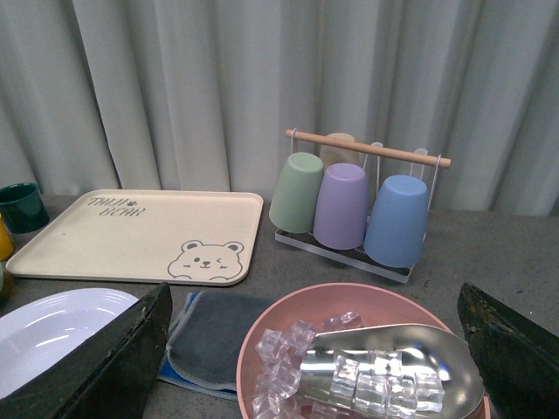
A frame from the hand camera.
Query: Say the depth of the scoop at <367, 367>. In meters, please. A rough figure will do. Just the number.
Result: 0.30
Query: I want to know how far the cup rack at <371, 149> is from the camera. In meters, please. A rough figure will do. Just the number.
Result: 0.52
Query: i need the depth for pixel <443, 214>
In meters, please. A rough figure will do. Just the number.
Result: 0.69
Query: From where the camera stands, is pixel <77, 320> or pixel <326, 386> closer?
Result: pixel <326, 386>
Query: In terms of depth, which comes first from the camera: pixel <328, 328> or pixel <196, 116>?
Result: pixel <328, 328>
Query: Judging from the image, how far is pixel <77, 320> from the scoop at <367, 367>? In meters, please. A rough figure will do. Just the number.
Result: 0.36
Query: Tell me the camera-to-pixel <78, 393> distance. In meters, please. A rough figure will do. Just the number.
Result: 0.06
